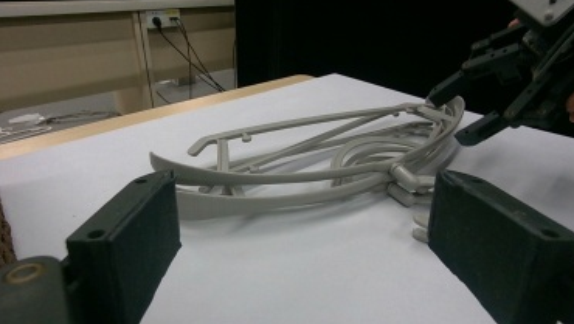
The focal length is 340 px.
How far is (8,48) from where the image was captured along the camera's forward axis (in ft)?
4.126

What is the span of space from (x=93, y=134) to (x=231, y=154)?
0.232 meters

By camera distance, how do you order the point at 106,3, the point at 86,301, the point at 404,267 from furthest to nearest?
1. the point at 106,3
2. the point at 404,267
3. the point at 86,301

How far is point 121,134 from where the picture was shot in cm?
45.1

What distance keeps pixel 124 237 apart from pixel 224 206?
224 mm

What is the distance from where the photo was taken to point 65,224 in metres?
0.293

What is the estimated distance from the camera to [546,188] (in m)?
0.359

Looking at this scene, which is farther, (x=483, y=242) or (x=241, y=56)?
(x=241, y=56)

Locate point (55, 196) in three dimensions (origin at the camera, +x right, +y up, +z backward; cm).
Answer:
(-23.3, -3.4, -32.8)

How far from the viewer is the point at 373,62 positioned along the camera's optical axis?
1.221 metres

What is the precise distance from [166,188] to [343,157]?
28.7 centimetres

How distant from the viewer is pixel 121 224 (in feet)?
0.225

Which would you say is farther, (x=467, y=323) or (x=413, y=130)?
(x=413, y=130)

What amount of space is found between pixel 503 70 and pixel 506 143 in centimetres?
15.5

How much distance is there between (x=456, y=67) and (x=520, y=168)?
71.7 centimetres

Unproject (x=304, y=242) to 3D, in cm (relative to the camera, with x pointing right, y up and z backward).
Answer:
(1.5, -6.7, -28.1)

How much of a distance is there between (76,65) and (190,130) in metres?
1.303

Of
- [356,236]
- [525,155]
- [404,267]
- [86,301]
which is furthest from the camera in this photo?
[525,155]

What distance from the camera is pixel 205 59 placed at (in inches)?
71.80

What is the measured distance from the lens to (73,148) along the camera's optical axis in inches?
16.31

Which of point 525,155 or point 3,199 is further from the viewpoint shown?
point 525,155

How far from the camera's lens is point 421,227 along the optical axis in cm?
29.8

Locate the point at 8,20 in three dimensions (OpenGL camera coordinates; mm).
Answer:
(-1047, 531, -1227)
